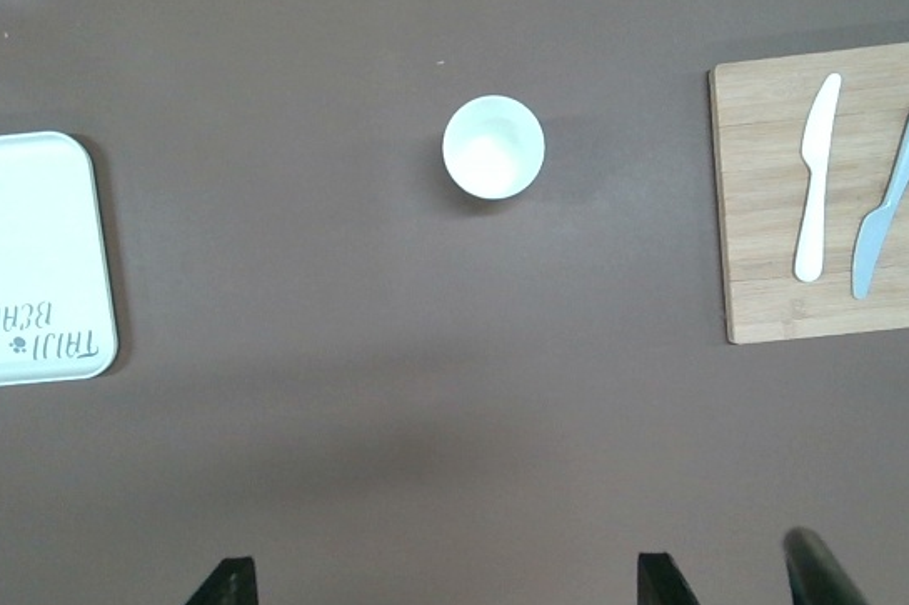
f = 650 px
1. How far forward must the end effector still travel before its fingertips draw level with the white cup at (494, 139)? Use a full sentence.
Projected onto the approach axis, the distance from the fingertips to the white cup at (494, 139) comes to 15.1 in.
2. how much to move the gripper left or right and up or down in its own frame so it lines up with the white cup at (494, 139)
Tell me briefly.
It's 0.7 in to the right and 6.7 in up.
